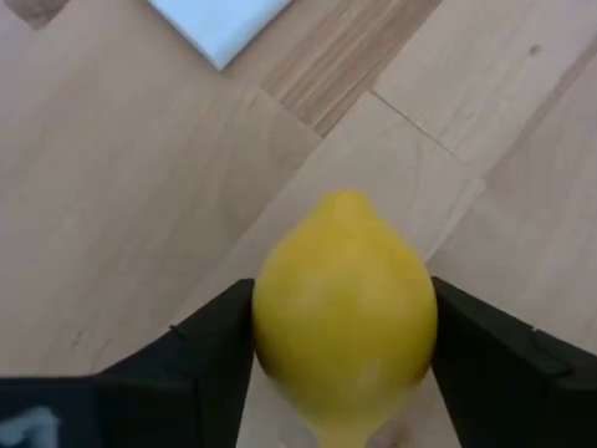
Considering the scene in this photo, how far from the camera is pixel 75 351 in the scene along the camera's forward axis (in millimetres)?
119

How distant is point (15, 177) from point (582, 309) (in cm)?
17.7

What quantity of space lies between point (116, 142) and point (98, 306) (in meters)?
0.051

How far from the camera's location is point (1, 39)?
5.10 inches

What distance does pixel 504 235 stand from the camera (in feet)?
0.392

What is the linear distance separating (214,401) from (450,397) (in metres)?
0.052

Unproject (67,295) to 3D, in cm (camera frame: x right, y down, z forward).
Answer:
(-7.0, 2.2, 12.1)

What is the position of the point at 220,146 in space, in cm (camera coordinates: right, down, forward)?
(-2.4, -2.4, 12.4)

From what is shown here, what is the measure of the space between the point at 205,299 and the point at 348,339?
0.057 meters

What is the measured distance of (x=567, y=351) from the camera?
6.5cm

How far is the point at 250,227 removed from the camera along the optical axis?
0.121 meters

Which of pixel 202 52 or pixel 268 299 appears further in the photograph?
pixel 202 52

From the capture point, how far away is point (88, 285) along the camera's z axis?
12.1cm

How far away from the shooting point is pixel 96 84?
0.127 metres

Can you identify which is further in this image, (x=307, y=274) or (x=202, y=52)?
(x=202, y=52)

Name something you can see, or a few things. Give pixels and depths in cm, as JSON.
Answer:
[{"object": "lemon-like fruit", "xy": [346, 319], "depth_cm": 7.6}]

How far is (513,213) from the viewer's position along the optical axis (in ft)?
0.394
